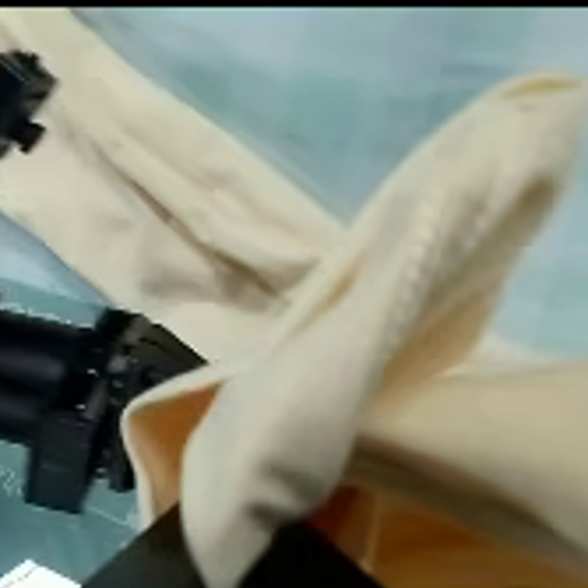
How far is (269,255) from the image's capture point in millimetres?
448

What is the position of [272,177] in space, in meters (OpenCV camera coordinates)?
(-0.012, -0.065, 0.457)

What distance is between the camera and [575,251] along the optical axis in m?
0.39

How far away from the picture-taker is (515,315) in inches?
15.81

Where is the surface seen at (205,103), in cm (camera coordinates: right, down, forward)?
(-5.2, -11.1, 47.9)

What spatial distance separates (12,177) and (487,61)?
0.30 meters

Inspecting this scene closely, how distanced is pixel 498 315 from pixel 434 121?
0.10 metres

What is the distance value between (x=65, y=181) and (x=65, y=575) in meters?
0.26

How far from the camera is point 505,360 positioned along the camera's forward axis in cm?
40.3

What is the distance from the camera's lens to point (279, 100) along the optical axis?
1.506ft

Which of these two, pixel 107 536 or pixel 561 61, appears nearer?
pixel 561 61

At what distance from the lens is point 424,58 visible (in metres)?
0.42

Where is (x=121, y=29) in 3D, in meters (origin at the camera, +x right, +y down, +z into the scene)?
(-0.107, -0.164, 0.506)

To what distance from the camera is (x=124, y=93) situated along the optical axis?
492mm

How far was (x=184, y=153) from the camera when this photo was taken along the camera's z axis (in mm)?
470

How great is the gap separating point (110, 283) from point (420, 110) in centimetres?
20.9

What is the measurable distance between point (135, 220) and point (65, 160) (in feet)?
0.21

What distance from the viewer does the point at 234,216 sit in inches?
17.89

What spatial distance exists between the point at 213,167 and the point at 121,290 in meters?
0.10

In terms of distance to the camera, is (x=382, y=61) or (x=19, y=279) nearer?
(x=382, y=61)
